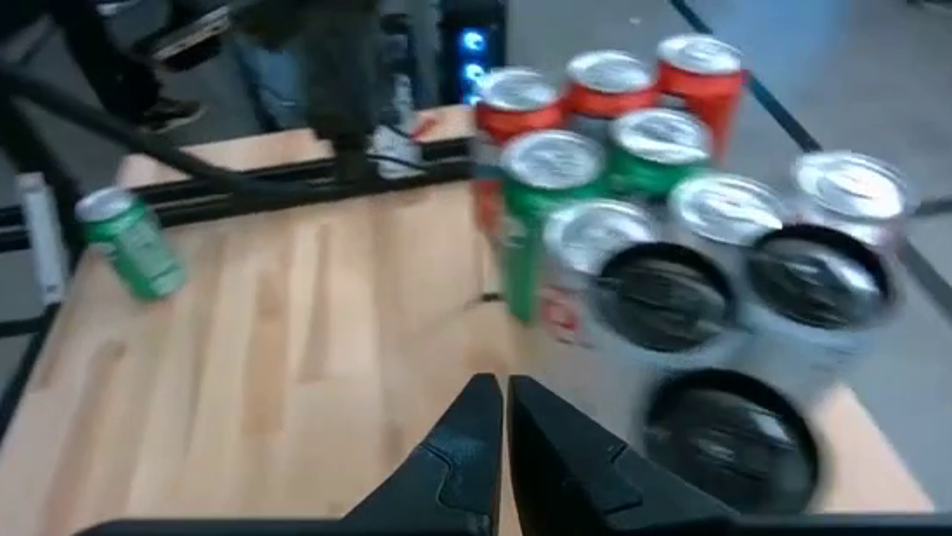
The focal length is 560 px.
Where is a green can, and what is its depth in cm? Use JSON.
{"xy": [658, 136], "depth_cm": 32.4}
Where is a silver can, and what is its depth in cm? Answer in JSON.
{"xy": [819, 297], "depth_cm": 20.1}
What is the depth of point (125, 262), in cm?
59.3
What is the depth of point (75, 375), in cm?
58.6
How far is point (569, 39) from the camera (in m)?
2.704
